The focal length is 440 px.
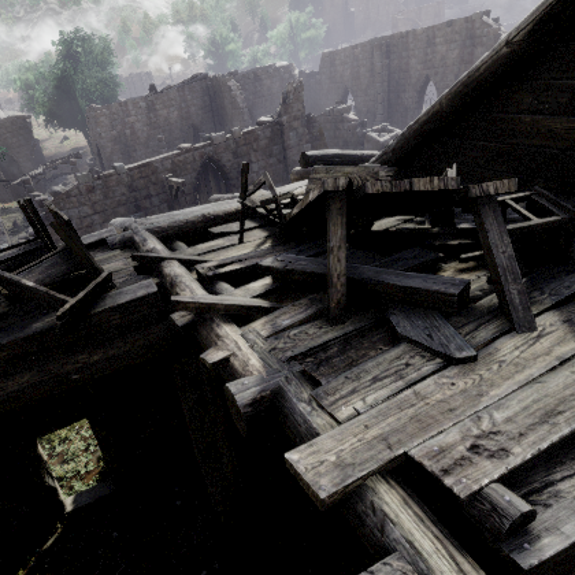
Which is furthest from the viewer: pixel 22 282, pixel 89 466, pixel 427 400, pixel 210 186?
pixel 210 186

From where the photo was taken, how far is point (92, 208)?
56.9ft

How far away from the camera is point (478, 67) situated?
6.16 meters

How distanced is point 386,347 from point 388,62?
35930mm

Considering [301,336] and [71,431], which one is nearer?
[301,336]

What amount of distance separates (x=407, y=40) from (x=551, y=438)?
3592cm

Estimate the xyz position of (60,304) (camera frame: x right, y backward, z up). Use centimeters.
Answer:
(-238, -431, -18)

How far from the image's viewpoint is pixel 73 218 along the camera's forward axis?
17020 millimetres

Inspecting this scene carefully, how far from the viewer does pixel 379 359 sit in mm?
3256

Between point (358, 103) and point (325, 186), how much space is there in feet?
126

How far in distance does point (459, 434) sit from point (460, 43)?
33095mm

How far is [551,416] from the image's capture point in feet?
8.62

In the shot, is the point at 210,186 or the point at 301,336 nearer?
the point at 301,336

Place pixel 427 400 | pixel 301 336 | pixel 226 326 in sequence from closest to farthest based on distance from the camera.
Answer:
1. pixel 427 400
2. pixel 301 336
3. pixel 226 326

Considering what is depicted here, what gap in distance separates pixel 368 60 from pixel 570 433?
38.6 metres

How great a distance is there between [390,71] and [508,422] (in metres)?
36.9

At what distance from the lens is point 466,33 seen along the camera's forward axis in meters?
29.9

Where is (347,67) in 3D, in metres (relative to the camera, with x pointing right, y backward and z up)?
(4.38, -38.64, 17.36)

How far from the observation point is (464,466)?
2368 millimetres

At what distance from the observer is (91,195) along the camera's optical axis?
17.2m

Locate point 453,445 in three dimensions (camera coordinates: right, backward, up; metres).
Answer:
(0.91, -2.50, -0.90)

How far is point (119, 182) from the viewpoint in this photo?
1770 cm
